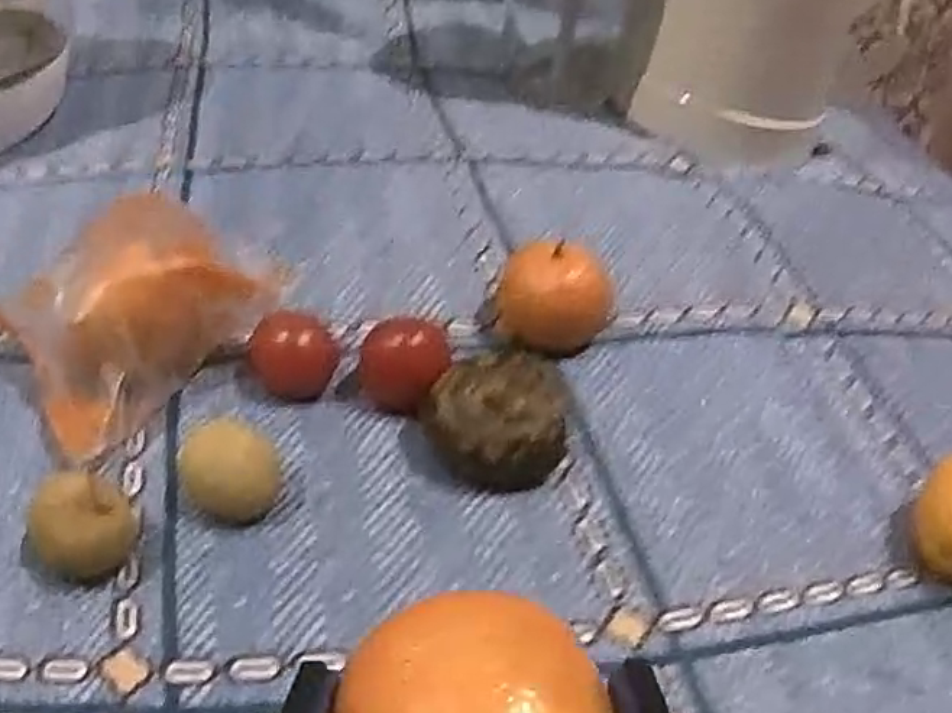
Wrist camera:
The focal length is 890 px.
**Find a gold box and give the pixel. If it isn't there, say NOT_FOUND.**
NOT_FOUND

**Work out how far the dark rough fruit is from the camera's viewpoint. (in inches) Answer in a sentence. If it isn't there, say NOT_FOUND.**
Its depth is about 10.0 inches.

